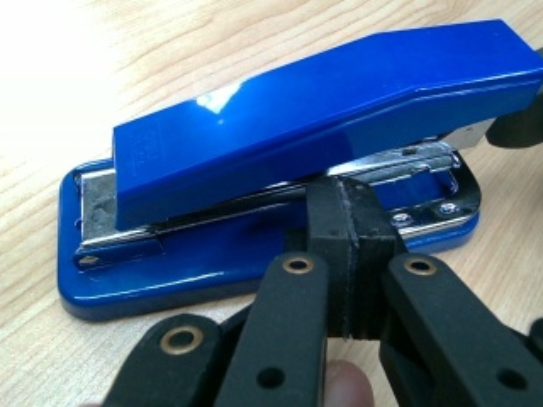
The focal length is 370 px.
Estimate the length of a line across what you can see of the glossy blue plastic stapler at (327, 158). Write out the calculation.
Physical size ≈ 12.6 cm
Edges: (60, 218), (481, 125)
Apparent size = √((481 − 60)² + (218 − 125)²) = 431 px
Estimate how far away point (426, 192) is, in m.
0.121
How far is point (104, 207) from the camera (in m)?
0.100
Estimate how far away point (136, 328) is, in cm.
10.0
